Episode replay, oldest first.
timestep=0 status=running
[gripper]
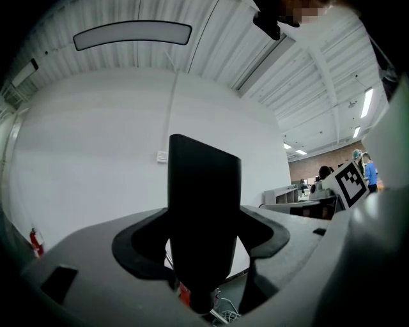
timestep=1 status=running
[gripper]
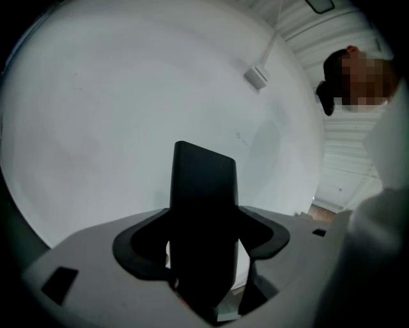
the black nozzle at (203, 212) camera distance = 4 inches
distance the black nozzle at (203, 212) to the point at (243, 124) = 12 inches
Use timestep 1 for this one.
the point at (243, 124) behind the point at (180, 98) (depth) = 3 inches
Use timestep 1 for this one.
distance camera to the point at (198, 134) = 10 inches
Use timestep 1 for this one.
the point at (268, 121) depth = 13 inches
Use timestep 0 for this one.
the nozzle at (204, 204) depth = 3 inches
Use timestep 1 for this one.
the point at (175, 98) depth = 8 inches
